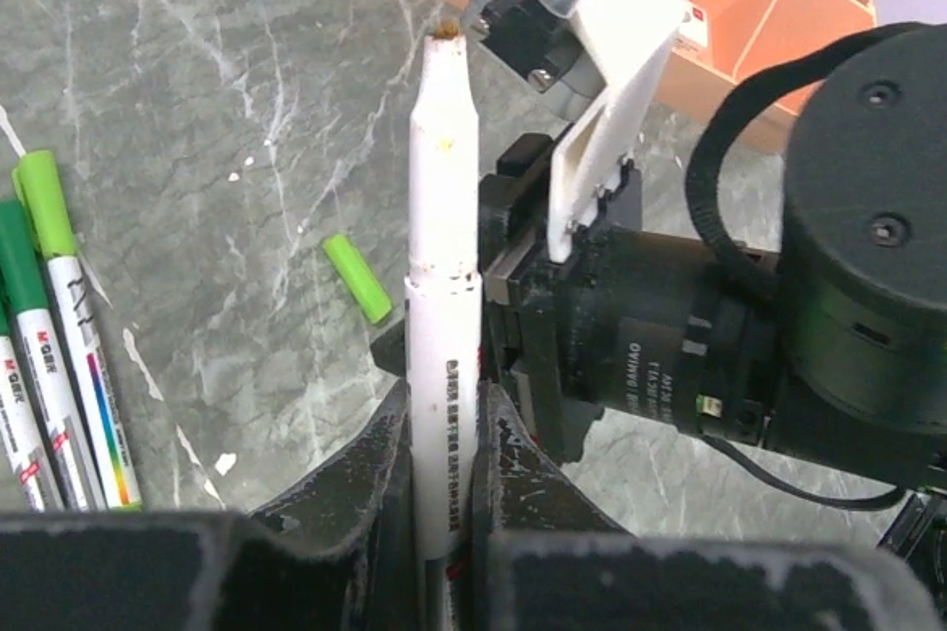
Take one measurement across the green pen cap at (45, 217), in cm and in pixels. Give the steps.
Physical size ~ 4.0 cm
Endpoints: (29, 153), (55, 256)
Apparent size = sqrt((55 - 29)**2 + (256 - 153)**2) = 106 px
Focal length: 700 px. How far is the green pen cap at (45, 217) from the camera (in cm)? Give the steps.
Depth = focal length * physical size / apparent size = 700 * 4.0 / 106 = 26.4 cm
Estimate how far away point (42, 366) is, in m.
0.239
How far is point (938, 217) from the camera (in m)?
0.106
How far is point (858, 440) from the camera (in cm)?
17.4
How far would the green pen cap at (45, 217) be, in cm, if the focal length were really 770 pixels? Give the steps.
Depth = focal length * physical size / apparent size = 770 * 4.0 / 106 = 29.1 cm
